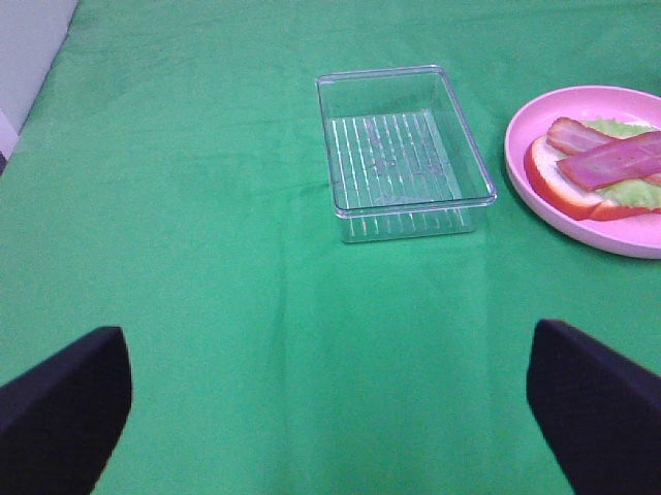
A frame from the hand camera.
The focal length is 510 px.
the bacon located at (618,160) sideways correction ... right 10.4 in
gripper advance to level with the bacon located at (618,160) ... 13.6 in
